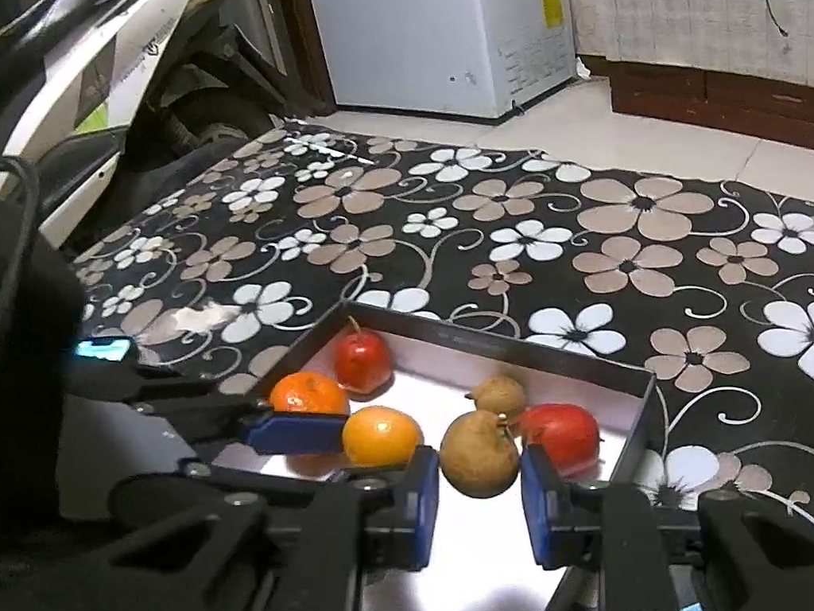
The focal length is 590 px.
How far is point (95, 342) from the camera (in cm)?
38.7
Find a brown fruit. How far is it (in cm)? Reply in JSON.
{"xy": [476, 452], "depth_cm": 14.2}
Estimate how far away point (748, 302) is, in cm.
32.8
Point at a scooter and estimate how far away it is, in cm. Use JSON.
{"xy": [79, 89], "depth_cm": 85.2}
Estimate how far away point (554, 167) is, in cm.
50.6
